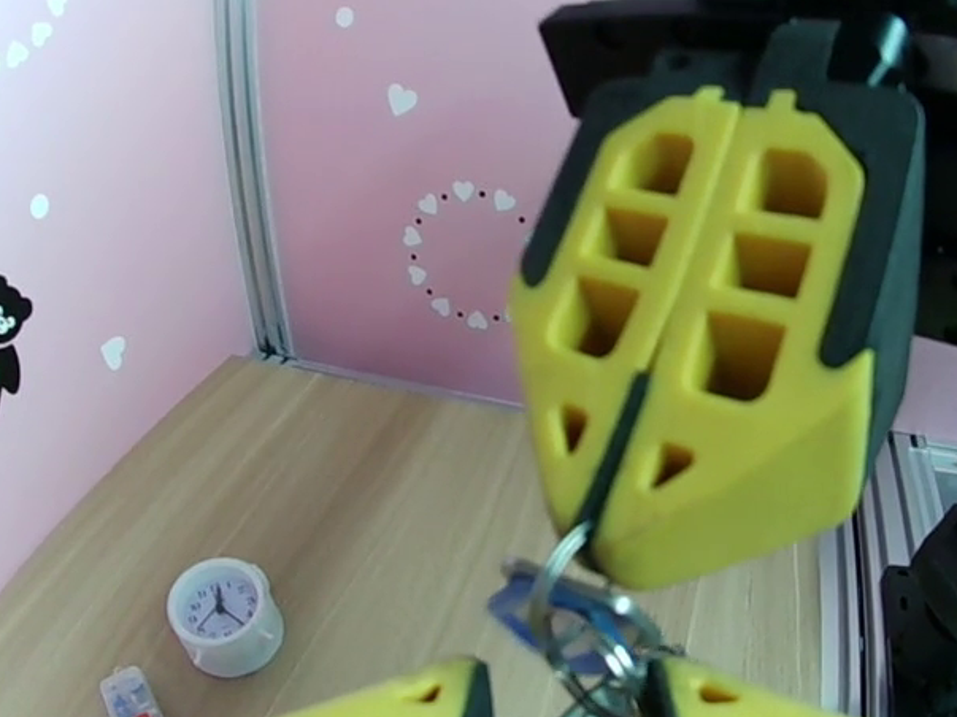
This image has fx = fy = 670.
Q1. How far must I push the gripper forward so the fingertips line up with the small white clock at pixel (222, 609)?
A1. Along where the gripper points, the separation between its tips and the small white clock at pixel (222, 609) is 22.4 centimetres.

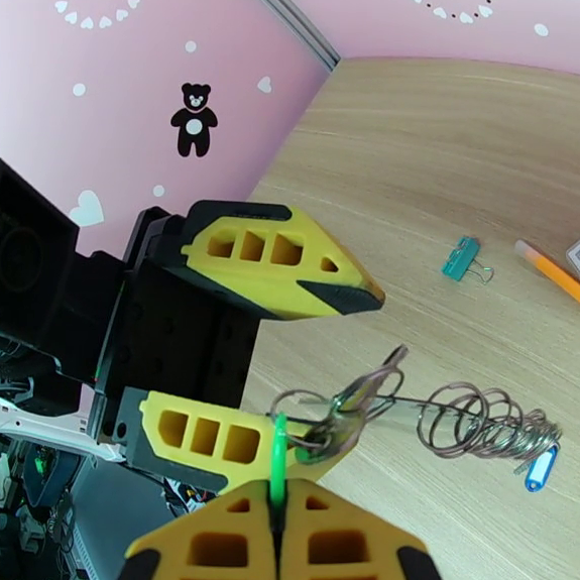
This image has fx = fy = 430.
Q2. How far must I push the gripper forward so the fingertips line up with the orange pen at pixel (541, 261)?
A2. Along where the gripper points, the separation between its tips and the orange pen at pixel (541, 261) is 30.0 centimetres.

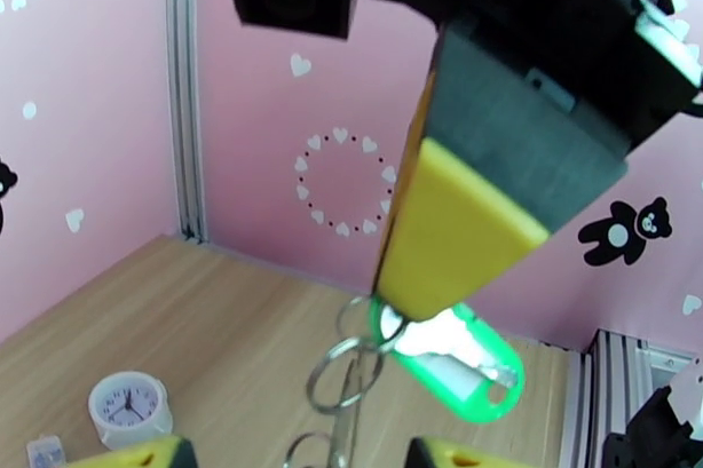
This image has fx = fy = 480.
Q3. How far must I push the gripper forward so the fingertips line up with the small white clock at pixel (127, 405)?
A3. Along where the gripper points, the separation between its tips and the small white clock at pixel (127, 405) is 25.5 centimetres.

